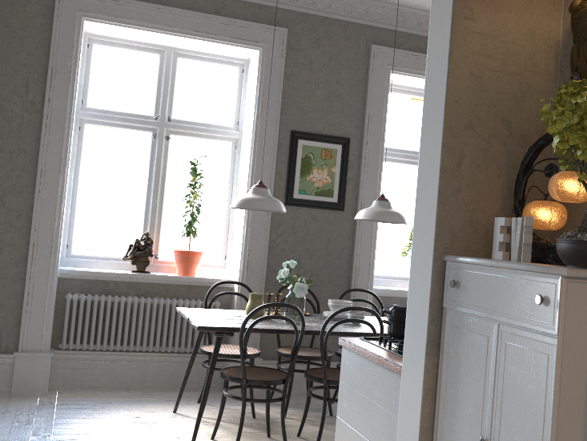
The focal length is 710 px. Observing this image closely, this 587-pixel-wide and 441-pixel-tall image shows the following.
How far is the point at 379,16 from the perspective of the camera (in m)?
5.99

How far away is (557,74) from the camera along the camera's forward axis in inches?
101

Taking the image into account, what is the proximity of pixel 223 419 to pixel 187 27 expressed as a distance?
2.94m

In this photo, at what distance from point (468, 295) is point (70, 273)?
393 cm

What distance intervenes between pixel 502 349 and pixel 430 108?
36.5 inches

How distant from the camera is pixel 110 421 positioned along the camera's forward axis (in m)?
4.73

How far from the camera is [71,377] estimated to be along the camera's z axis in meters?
5.53

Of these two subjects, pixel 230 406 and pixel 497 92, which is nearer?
pixel 497 92

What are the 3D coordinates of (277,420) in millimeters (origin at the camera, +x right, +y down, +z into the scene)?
(-110, 1404, 5045)

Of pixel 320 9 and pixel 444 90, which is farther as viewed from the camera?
pixel 320 9

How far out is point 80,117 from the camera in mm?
5692

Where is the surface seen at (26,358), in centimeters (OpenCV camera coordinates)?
(-190, 98, 519)

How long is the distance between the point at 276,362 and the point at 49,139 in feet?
7.99

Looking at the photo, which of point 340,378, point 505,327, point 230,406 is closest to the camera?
point 505,327

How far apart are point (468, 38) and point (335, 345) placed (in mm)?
3855

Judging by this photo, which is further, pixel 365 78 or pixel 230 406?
pixel 365 78

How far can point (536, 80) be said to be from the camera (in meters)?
2.54

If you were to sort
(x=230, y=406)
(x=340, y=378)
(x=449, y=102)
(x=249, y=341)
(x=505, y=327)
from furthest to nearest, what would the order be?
(x=249, y=341), (x=230, y=406), (x=340, y=378), (x=449, y=102), (x=505, y=327)

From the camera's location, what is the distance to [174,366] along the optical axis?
18.8ft

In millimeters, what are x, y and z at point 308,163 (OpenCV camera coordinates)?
(127, -466, 5839)

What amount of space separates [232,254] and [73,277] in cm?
127

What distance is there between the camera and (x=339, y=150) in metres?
5.91

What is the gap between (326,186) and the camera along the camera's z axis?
19.3 feet
